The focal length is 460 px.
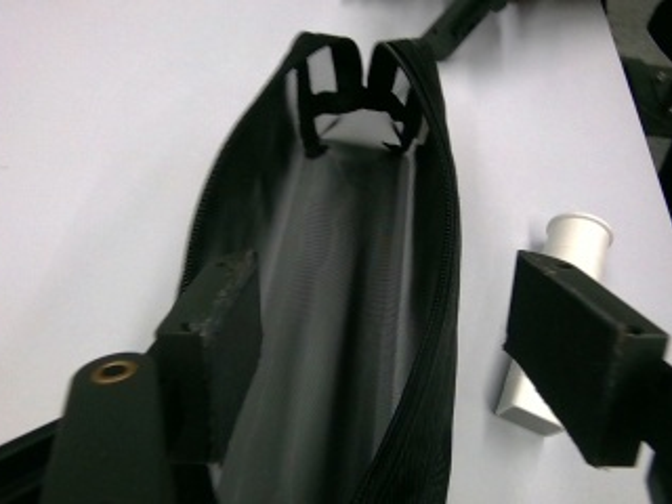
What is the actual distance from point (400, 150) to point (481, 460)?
0.493 ft

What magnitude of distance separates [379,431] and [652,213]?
172 millimetres

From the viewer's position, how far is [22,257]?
0.205 metres

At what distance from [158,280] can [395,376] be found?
10.9cm

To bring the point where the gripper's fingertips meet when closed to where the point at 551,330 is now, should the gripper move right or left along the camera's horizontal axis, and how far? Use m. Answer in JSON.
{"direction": "right", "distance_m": 0.028}

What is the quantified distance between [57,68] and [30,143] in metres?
0.064

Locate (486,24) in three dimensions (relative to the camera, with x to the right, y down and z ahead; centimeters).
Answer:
(10.1, -15.4, 30.3)

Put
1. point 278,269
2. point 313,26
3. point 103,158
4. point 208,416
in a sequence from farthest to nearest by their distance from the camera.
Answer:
point 313,26, point 103,158, point 278,269, point 208,416

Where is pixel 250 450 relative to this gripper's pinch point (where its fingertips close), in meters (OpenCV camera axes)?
(-0.043, 0.064, 0.049)

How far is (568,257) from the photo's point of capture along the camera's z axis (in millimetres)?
179

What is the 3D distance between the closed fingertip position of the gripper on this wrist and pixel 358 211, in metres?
0.109

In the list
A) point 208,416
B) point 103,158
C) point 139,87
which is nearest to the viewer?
point 208,416

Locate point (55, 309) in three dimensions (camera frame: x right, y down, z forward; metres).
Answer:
(-0.117, 0.024, 0.191)

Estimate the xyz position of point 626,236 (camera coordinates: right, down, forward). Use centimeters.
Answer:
(13.8, -0.7, 21.2)

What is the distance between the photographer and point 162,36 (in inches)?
11.54

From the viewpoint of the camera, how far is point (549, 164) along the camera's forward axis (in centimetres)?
23.5

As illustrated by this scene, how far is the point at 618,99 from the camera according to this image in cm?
26.4

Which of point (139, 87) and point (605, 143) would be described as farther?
point (139, 87)

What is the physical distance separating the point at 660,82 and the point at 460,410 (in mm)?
1218

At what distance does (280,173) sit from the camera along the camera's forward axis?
218 millimetres

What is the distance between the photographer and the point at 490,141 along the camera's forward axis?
0.244 meters

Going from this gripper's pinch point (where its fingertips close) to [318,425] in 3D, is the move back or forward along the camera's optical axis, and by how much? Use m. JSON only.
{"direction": "forward", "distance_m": 0.054}

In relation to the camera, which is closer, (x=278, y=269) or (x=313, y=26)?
(x=278, y=269)

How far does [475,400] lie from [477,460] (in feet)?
0.071

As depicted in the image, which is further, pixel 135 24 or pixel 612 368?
pixel 135 24

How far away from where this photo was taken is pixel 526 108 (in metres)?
0.259

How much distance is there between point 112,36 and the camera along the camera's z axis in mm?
293
